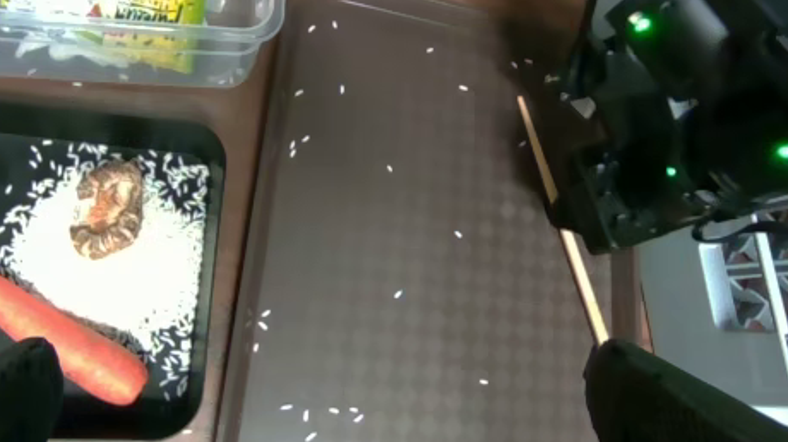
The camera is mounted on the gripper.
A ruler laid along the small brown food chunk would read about 2.3 in.
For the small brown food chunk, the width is 1.5 in.
